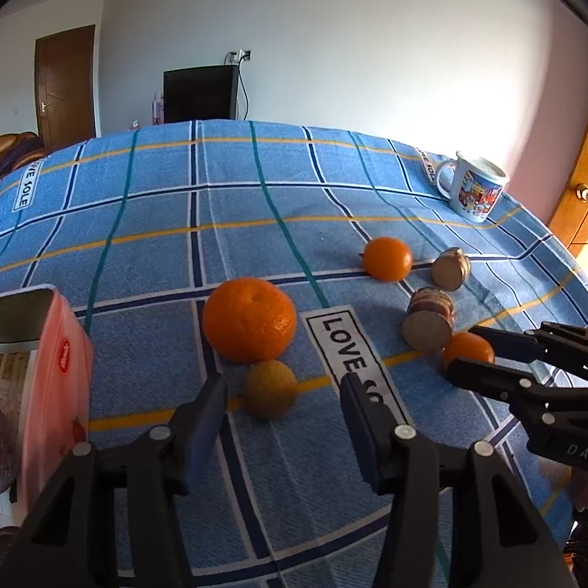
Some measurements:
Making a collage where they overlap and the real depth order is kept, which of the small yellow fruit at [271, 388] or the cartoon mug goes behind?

the cartoon mug

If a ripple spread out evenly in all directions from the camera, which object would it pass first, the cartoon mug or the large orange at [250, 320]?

the large orange

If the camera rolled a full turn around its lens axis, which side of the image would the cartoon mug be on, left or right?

right

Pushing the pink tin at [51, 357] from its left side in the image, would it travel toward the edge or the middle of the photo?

the middle

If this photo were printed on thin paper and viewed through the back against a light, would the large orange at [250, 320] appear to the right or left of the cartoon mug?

right

